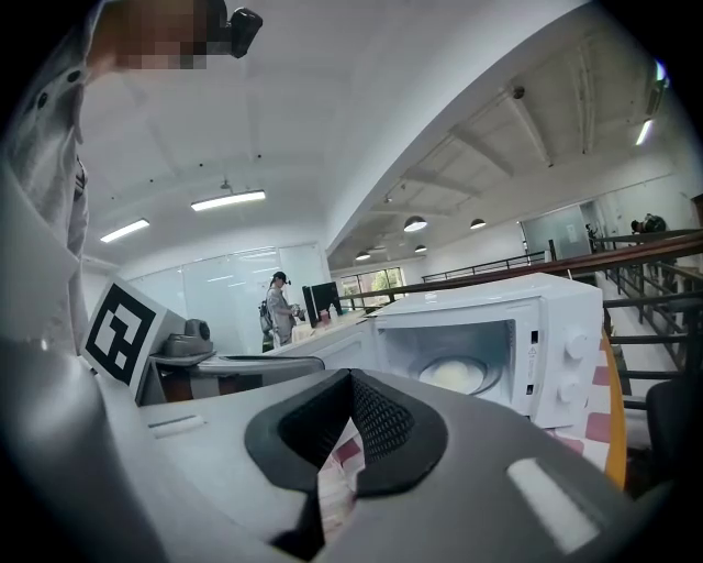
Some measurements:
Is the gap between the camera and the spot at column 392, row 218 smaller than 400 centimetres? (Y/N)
N

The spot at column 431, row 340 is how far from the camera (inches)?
21.6

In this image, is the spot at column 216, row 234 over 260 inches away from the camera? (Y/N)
N

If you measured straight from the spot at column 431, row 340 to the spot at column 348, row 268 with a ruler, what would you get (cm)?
473.3

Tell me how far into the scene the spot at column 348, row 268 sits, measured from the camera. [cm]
521.5

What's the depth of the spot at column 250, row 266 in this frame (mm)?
3209

